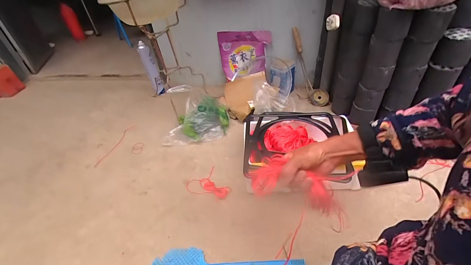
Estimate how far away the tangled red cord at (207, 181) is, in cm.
88.4
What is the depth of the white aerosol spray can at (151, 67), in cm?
139.3
